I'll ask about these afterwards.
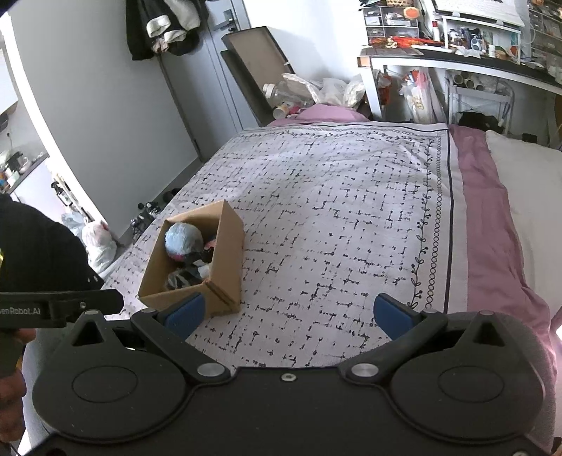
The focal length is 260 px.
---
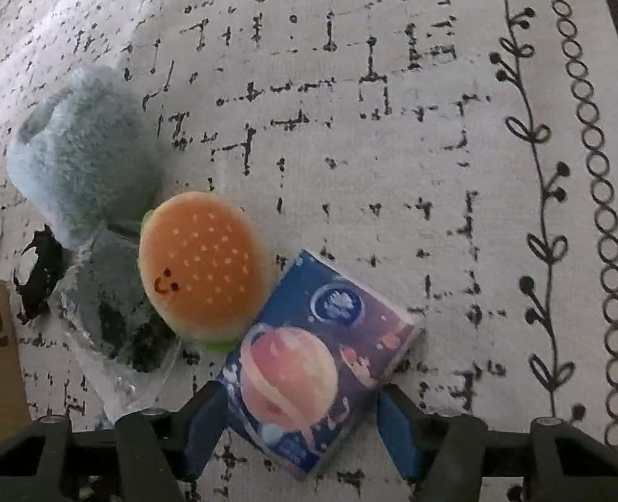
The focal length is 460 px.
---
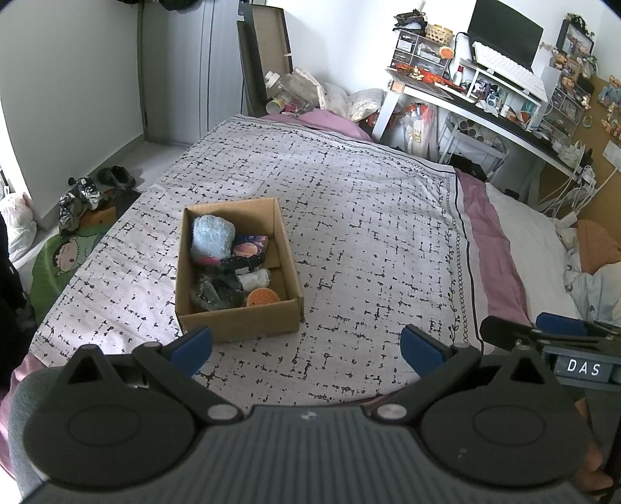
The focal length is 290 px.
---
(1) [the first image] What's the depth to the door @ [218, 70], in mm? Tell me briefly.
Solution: Roughly 1337 mm.
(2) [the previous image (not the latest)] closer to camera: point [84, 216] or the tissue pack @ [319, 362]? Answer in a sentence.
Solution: The tissue pack @ [319, 362] sits closer.
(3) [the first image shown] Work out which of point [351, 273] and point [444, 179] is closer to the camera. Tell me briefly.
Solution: Point [351, 273], I think.
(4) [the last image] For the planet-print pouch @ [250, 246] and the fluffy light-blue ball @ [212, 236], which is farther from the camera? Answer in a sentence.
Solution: That's the planet-print pouch.
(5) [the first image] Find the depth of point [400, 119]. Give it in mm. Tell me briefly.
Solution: About 1091 mm.
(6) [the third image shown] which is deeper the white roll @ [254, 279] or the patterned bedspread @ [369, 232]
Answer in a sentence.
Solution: The farther one is the patterned bedspread.
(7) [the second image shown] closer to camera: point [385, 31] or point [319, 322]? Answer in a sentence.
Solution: Point [319, 322] is the nearer one.
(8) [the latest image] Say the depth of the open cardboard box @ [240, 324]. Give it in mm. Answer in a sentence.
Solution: Its depth is about 341 mm.
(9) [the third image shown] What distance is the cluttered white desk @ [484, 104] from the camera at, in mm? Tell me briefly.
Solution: Looks like 788 mm.
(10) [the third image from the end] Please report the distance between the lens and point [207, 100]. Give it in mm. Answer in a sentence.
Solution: Its depth is about 1529 mm.
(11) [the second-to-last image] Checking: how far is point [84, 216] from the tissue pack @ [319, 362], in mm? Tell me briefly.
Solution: About 127 mm.
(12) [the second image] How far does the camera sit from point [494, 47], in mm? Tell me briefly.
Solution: Estimated at 173 mm.
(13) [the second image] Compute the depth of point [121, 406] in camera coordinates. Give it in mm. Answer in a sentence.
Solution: It's roughly 204 mm from the lens.
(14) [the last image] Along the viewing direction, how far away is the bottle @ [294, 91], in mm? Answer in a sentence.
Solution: I'd estimate 978 mm.
